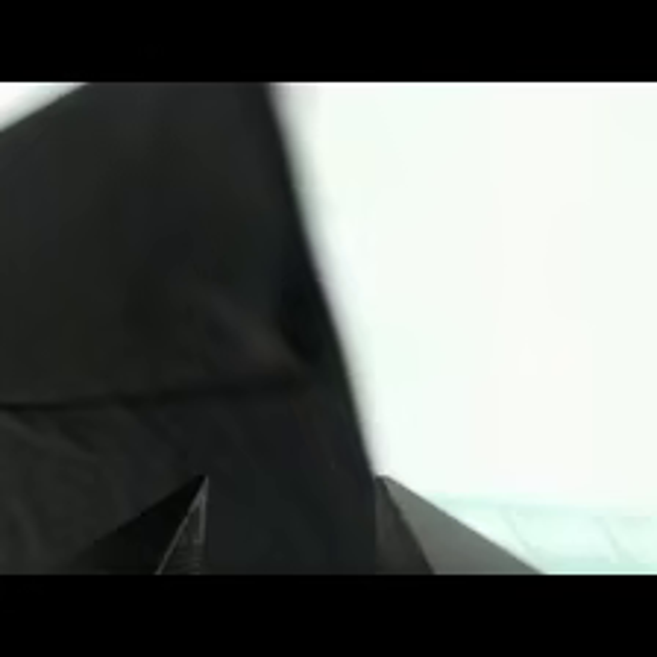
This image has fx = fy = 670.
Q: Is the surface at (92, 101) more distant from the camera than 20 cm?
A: yes
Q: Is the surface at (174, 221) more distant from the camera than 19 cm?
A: yes
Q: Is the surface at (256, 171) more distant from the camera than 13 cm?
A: yes
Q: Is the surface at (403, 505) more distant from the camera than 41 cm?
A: no
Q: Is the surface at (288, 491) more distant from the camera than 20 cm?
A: yes
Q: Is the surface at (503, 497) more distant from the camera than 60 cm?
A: no
